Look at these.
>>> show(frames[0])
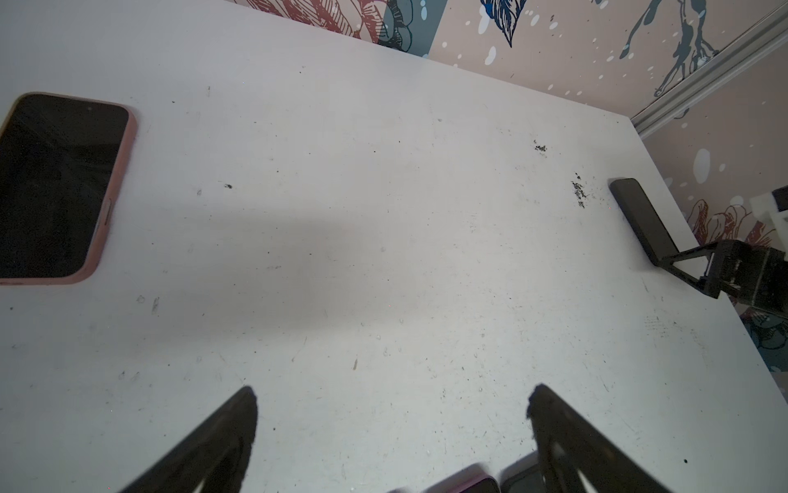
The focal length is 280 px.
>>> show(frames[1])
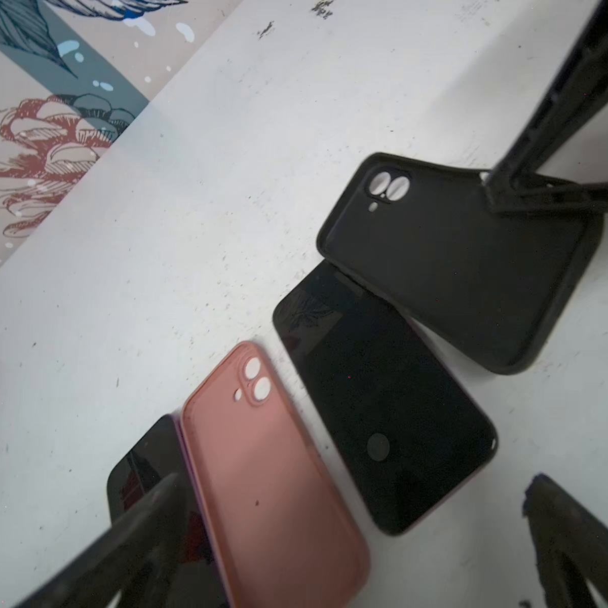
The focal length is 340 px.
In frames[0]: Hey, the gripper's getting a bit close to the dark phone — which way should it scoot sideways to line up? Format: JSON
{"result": "left"}
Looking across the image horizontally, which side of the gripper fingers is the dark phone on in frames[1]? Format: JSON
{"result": "right"}
